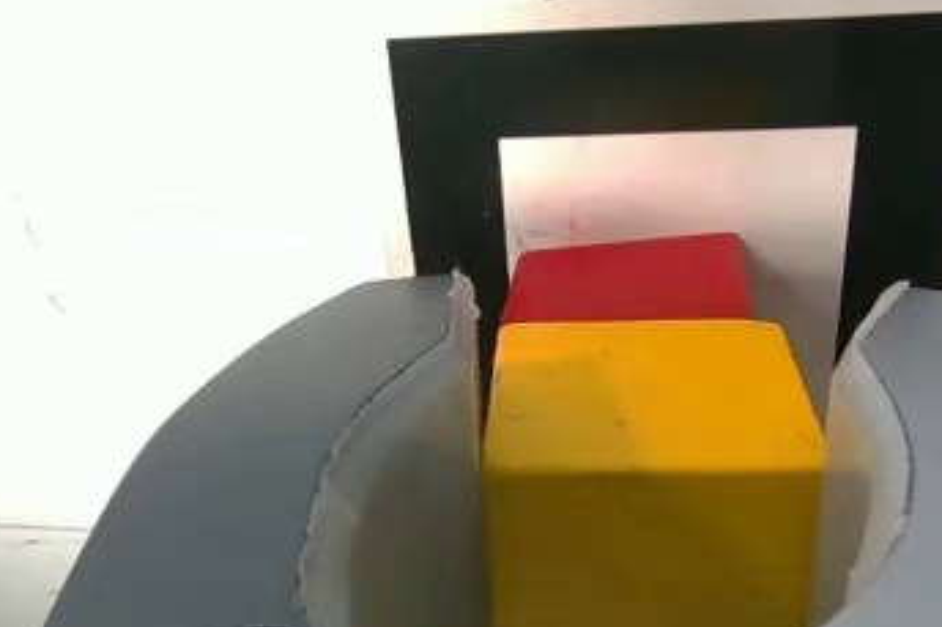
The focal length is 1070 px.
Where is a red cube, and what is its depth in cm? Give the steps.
Position in the image: (625, 283)
Edges: (512, 281), (747, 275)
Size in the image = √((747 - 512)² + (281 - 275)²) = 235 px
Actual size ≈ 4.0 cm
Distance = focal length × actual size / size in the image = 1070 × 4.0 / 235 = 18.2 cm
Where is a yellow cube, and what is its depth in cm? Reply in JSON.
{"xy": [653, 507], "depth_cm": 12.1}
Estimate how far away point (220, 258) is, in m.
0.211
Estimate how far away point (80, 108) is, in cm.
19.8
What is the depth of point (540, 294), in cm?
18.1
